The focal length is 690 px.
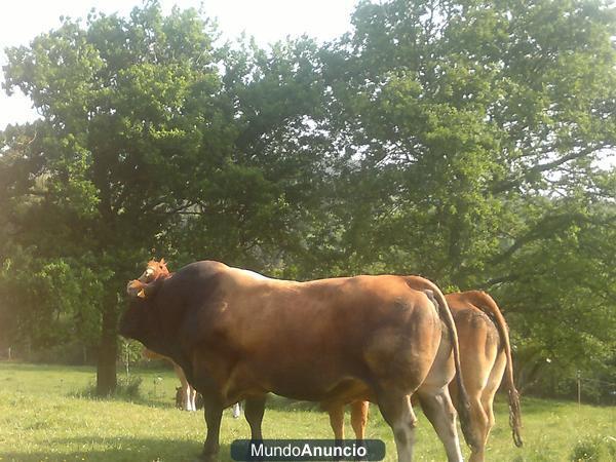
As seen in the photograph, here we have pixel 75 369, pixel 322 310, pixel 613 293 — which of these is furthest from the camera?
pixel 75 369

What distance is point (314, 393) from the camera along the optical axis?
7.49 metres

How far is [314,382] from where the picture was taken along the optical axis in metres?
7.38

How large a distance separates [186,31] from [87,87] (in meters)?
4.47

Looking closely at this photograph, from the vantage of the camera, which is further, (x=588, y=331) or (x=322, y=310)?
(x=588, y=331)

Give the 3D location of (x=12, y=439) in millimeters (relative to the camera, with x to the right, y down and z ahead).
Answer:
(-4178, 2958, 9758)

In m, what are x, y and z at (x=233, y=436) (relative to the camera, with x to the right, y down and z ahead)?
(-1.23, 3.41, 11.41)

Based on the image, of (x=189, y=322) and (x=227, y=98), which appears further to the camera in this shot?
(x=227, y=98)

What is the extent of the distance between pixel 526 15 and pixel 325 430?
14.8 meters

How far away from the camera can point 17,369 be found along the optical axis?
144ft

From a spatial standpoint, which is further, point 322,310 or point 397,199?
point 397,199

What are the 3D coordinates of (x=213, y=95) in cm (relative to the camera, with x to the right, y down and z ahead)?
(-320, -455, 2323)

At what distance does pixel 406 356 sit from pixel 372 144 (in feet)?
51.4

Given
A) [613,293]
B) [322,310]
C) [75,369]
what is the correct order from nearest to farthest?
1. [322,310]
2. [613,293]
3. [75,369]

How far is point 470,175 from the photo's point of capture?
18.6 metres

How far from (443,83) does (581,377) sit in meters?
22.4

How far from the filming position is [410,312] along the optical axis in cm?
717

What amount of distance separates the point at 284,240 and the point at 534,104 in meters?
8.83

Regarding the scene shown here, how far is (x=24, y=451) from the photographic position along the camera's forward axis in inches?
347

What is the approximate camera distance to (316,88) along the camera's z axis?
2295 cm

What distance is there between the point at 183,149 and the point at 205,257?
11.3ft

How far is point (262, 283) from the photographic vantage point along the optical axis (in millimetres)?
8273

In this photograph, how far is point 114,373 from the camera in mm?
23109
